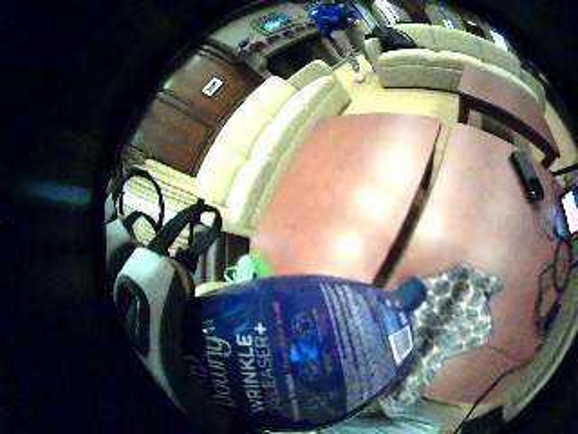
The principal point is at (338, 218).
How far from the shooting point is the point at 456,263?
0.777ft

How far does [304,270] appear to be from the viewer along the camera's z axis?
45.9 centimetres

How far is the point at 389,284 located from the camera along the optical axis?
0.31 metres

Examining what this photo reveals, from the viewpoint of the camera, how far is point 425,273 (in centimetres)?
27.2
